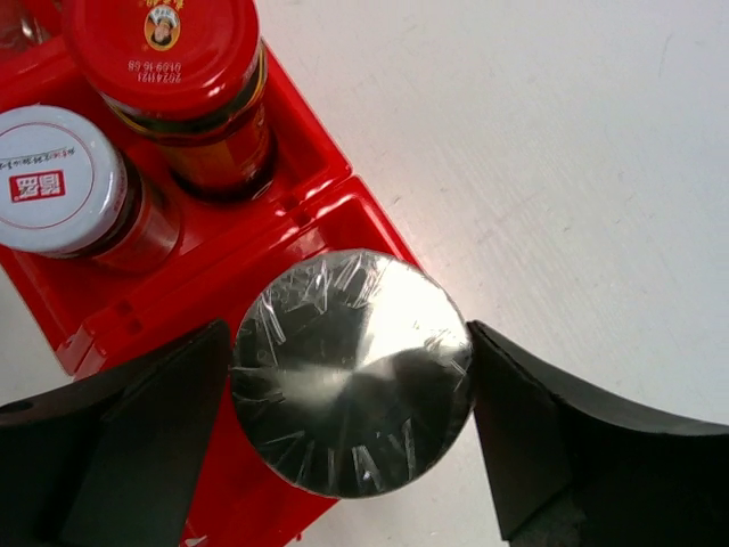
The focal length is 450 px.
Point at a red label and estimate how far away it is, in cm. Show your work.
Pixel: (47, 185)
Edge pixels: (11, 189), (64, 182)
Span in the image = sqrt((64 - 11)**2 + (189 - 182)**2) = 53 px
Physical span ~ 2.0 cm
Distance = focal length * physical span / span in the image = 450 * 2.0 / 53 = 17.0 cm
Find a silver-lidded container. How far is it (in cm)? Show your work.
Pixel: (353, 398)
Edge pixels: (349, 251), (354, 497)
Span in the image = sqrt((354 - 349)**2 + (497 - 251)**2) = 246 px
Physical span ~ 6.7 cm
Distance = focal length * physical span / span in the image = 450 * 6.7 / 246 = 12.3 cm
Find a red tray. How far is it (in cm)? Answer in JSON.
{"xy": [76, 301], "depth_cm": 23.6}
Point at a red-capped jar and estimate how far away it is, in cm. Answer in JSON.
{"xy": [175, 65], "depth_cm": 15.0}
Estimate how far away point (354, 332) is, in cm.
12.2
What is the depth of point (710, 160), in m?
0.32
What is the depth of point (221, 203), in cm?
26.5
